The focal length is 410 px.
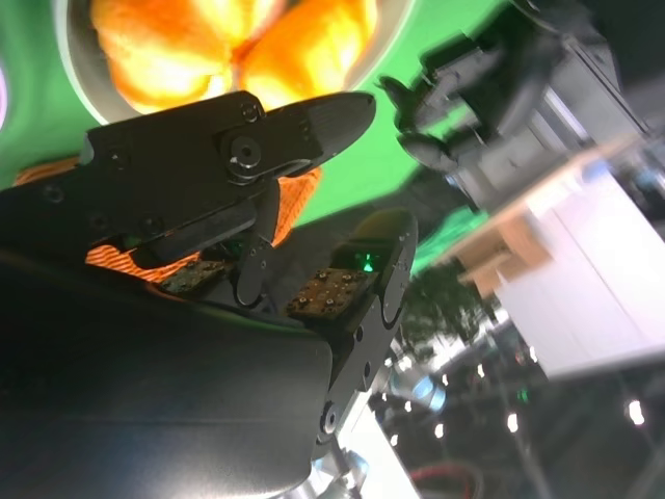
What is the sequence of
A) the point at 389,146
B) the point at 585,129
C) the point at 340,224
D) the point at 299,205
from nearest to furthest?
the point at 299,205 < the point at 389,146 < the point at 340,224 < the point at 585,129

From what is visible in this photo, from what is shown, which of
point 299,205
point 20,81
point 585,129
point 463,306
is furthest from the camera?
point 463,306

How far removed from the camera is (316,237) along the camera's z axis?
1.04 m

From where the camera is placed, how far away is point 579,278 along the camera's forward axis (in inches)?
82.52

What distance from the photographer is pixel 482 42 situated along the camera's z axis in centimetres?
29.6

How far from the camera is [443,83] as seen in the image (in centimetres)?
30.4

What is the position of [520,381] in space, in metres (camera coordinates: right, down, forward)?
(2.035, 1.475, 4.468)

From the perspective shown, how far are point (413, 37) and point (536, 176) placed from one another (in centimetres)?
169.7

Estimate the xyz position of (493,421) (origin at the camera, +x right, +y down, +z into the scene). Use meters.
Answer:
(1.809, 2.010, 4.659)

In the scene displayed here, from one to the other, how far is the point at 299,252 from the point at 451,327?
342.5 centimetres

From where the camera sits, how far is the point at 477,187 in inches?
84.36

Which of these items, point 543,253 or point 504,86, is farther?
point 543,253

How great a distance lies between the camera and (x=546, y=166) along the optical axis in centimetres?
185.4

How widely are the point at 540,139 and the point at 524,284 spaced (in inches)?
35.52

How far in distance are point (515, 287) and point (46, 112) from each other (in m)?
2.51

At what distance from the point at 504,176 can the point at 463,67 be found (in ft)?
6.19

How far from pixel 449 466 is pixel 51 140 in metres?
5.39

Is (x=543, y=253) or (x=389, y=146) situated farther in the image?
(x=543, y=253)

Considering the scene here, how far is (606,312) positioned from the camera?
2.05 metres

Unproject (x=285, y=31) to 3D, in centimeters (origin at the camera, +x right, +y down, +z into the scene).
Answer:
(-2.9, -12.3, 22.7)

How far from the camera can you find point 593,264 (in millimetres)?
2017

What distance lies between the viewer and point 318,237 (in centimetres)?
104.2
